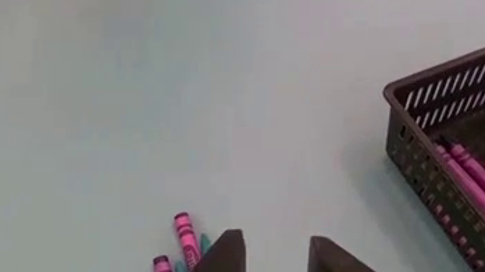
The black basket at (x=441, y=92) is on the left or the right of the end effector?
Measured against the claw, the black basket at (x=441, y=92) lies right.
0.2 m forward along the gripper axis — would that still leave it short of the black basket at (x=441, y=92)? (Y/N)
N
